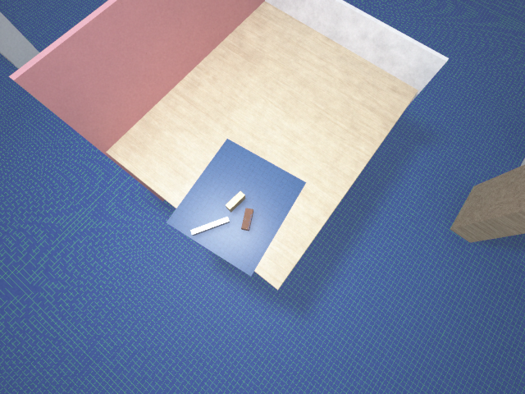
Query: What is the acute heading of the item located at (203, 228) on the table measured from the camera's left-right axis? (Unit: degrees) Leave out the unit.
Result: 21
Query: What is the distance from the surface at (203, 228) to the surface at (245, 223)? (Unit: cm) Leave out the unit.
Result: 16.2
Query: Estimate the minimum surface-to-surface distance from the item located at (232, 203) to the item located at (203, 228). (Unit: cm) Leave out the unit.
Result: 2.4
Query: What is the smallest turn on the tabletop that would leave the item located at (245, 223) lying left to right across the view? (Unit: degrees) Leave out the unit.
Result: 79
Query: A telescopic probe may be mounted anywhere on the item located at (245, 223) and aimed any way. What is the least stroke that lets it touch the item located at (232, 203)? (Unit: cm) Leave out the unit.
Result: 3.4
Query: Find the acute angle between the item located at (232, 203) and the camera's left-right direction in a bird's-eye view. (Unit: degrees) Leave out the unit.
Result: 46
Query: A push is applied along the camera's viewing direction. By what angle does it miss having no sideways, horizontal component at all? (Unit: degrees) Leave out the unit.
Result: 17
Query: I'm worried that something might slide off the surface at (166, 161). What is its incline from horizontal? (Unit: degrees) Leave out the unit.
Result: 0
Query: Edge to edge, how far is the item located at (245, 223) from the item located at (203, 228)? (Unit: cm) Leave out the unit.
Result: 5.2
